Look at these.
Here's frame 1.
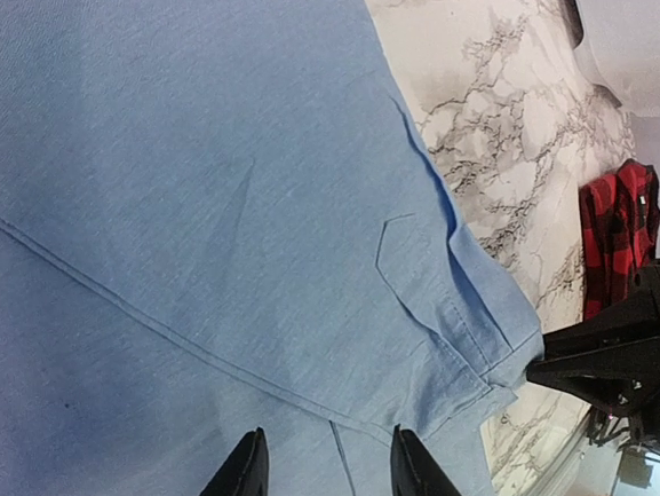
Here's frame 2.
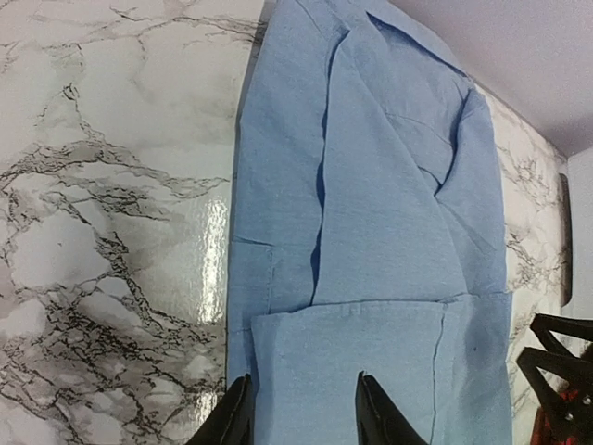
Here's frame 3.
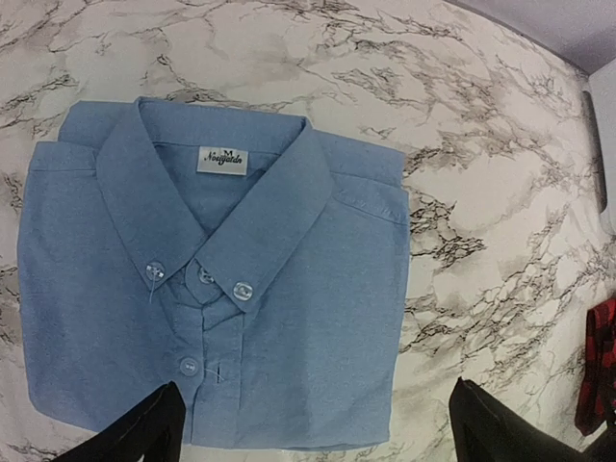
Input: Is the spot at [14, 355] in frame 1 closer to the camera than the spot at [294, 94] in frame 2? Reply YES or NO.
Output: YES
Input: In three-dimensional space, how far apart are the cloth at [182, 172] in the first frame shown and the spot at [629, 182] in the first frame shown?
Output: Approx. 40.9 cm
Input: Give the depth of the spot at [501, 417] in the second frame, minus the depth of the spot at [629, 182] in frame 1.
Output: -8.9 cm
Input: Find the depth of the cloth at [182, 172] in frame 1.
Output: Approx. 12.2 cm
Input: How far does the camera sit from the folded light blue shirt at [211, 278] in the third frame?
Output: Approx. 19.6 cm
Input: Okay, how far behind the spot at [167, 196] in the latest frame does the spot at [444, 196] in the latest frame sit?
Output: Approx. 10.0 cm
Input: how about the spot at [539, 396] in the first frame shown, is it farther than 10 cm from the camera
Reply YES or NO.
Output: YES
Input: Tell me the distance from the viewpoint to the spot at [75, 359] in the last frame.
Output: Approx. 16.9 cm
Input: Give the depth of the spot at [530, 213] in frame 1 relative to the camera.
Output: Approx. 25.1 cm
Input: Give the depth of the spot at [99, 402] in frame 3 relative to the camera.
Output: Approx. 17.0 cm
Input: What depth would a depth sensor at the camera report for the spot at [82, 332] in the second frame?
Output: Approx. 12.7 cm
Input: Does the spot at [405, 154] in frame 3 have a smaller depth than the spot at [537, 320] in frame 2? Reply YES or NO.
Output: NO
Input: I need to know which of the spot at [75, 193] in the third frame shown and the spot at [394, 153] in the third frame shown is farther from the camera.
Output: The spot at [394, 153] in the third frame shown
